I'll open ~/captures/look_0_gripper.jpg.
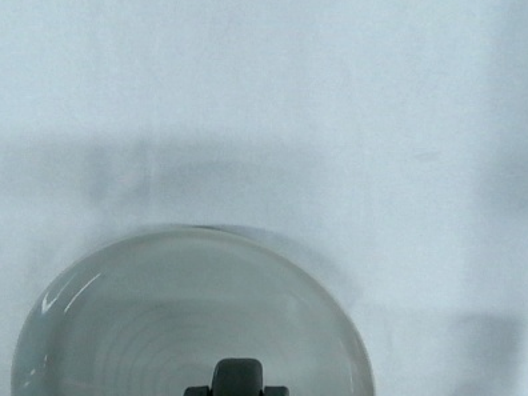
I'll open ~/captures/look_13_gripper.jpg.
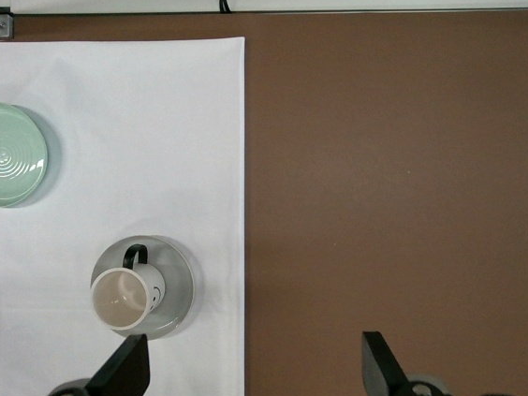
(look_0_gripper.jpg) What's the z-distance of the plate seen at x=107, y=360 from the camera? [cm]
27
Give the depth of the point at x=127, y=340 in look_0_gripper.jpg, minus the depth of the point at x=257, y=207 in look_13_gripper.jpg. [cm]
-37
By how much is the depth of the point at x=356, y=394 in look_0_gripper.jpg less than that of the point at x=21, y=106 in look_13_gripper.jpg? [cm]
41
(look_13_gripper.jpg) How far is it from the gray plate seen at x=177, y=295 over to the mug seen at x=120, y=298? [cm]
10
